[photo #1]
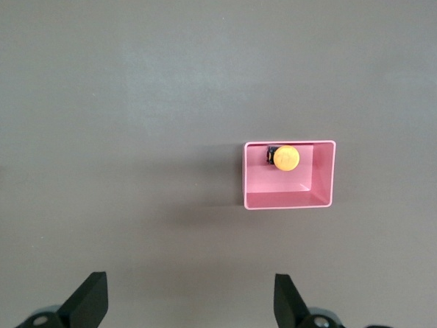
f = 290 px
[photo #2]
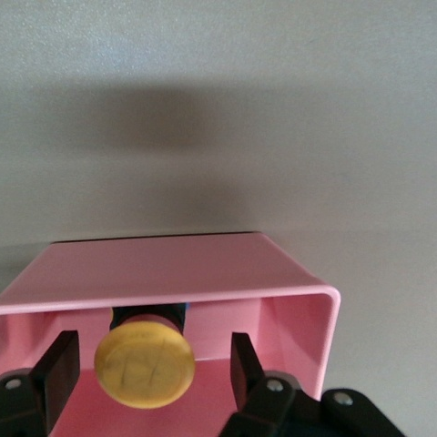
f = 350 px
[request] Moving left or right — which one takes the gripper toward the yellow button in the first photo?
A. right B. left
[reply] A
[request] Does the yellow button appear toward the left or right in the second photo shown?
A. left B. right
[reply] A
